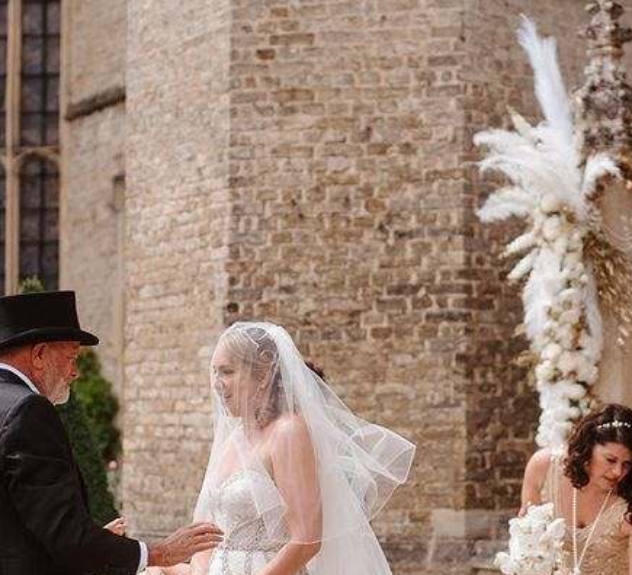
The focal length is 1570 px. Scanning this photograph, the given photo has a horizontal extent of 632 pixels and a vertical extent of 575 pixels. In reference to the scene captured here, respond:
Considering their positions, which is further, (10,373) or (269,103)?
(269,103)

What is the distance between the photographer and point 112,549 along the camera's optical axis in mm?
4409

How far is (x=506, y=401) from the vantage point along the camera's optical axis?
11081 mm

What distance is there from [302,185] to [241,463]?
6407 mm

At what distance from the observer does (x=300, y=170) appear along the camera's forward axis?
11368 mm

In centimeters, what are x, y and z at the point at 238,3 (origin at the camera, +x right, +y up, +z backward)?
(-56, 207, -1157)

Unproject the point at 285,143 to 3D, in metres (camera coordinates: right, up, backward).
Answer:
(-0.22, 1.04, -11.41)

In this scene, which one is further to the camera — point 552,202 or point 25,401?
point 552,202

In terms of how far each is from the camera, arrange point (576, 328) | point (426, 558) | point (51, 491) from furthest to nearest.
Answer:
1. point (426, 558)
2. point (576, 328)
3. point (51, 491)

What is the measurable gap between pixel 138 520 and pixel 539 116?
446 centimetres

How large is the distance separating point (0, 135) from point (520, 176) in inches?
446

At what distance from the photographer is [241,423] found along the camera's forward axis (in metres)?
5.19

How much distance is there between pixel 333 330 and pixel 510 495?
1727mm

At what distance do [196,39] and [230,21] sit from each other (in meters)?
0.47

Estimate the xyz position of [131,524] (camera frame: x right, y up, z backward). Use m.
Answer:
(-1.49, -1.91, -12.57)

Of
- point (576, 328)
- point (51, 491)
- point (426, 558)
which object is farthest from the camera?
point (426, 558)

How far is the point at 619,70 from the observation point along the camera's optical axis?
9.10m

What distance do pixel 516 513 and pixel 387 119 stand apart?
2951 mm

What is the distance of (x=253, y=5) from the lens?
11.6 meters

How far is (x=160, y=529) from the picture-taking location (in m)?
12.2

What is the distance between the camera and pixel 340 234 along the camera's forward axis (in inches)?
444

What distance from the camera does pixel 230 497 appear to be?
197 inches

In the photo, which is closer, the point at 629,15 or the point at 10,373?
the point at 10,373
